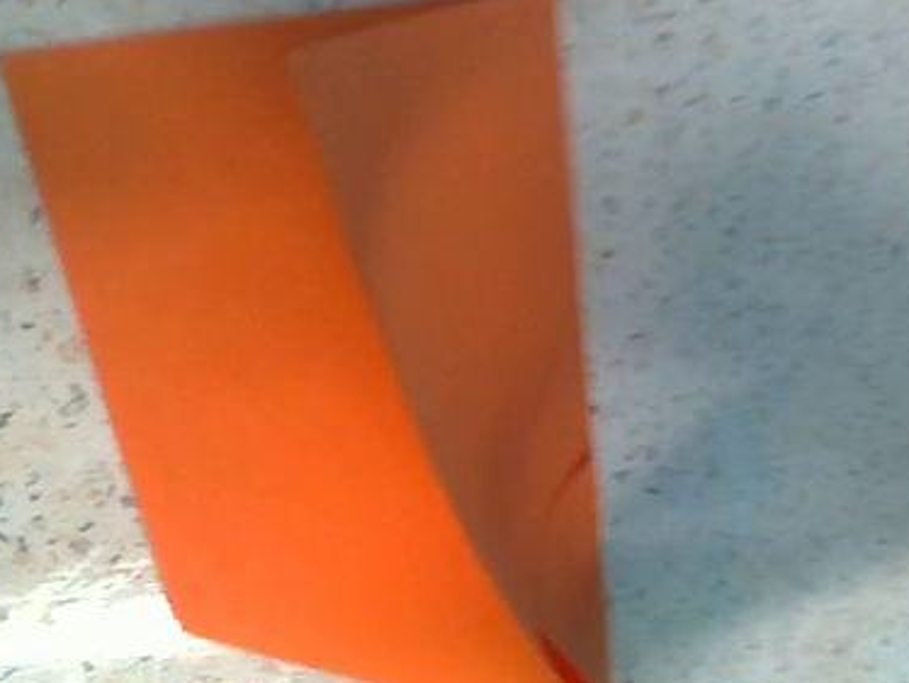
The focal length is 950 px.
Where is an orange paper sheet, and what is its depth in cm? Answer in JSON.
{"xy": [309, 215], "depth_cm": 16.2}
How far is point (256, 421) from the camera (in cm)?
16.6
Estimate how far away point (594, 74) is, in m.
0.191
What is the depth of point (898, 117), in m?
0.255
